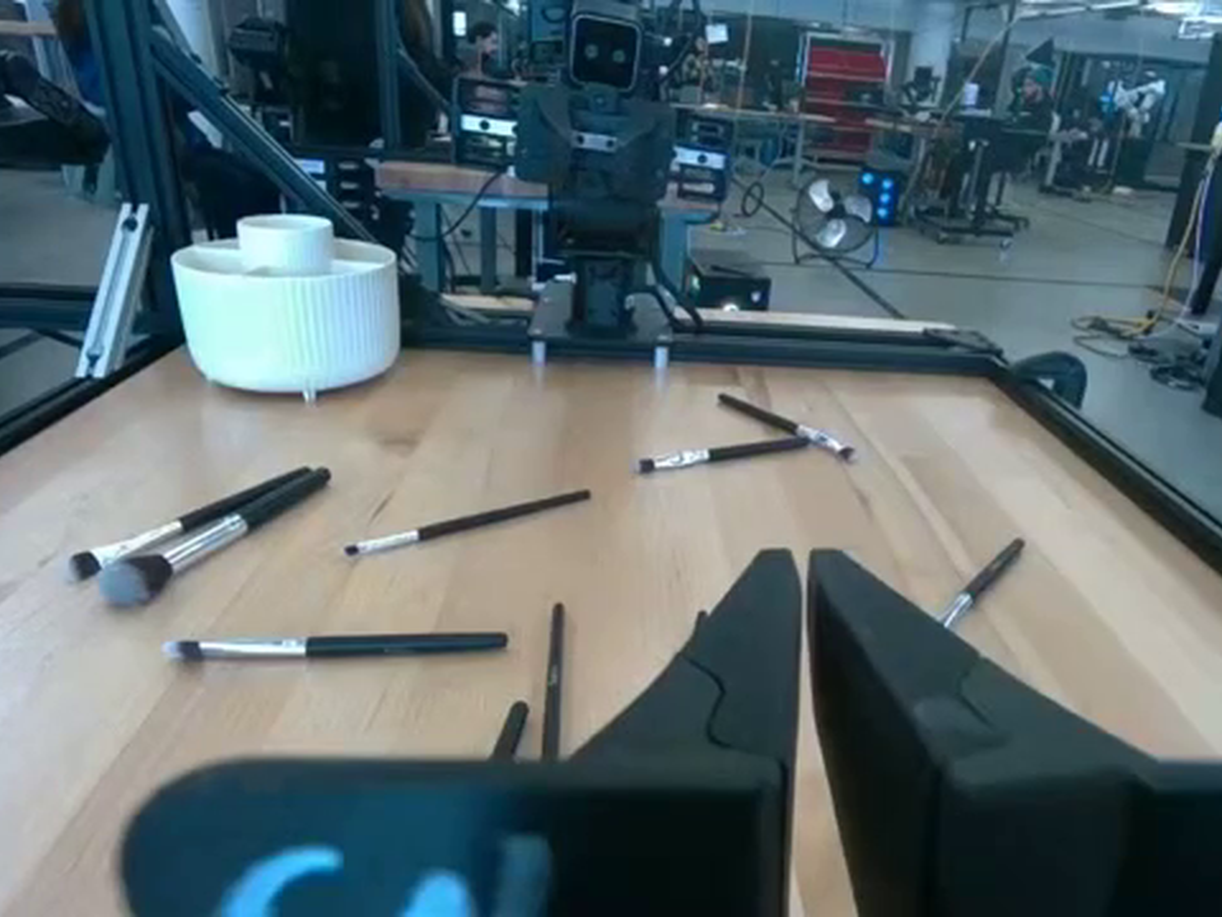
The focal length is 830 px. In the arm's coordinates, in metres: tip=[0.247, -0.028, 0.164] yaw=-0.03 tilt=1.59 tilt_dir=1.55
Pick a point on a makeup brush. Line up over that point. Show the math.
Makeup brush: pixel (136, 576)
Spot straight below the gripper: below the picture
Error right in the picture ≈ -0.254 m
Error up in the picture ≈ 0.228 m
Picture right, in the arm's axes = (cos(yaw), sin(yaw)) = (cos(-0.03), sin(-0.03)) = (1.000, -0.030)
Picture up, in the arm's axes = (-sin(yaw), cos(yaw)) = (0.030, 1.000)
Move = error right × picture right + error up × picture up = -0.254 × (1.000, -0.030) + 0.228 × (0.030, 1.000) = (-0.247, 0.236) m
New position = tip + move = (0.247, -0.028) + (-0.247, 0.236) = (0.000, 0.208) m
Distance to move = √((-0.247)² + 0.236²) = 0.342 m
Lined up already (within 0.02 m)? 0.342 ≥ 0.02, so no
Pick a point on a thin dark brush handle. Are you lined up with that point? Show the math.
Thin dark brush handle: pixel (502, 513)
Spot straight below the gripper: below the picture
Error right in the picture ≈ -0.115 m
Error up in the picture ≈ 0.331 m
Picture right, in the arm's axes = (cos(yaw), sin(yaw)) = (cos(-0.03), sin(-0.03)) = (1.000, -0.030)
Picture up, in the arm's axes = (-sin(yaw), cos(yaw)) = (0.030, 1.000)
Move = error right × picture right + error up × picture up = -0.115 × (1.000, -0.030) + 0.331 × (0.030, 1.000) = (-0.105, 0.334) m
New position = tip + move = (0.247, -0.028) + (-0.105, 0.334) = (0.142, 0.306) m
Distance to move = √((-0.105)² + 0.334²) = 0.350 m
Lined up (within 0.02 m)? 0.350 ≥ 0.02, so no
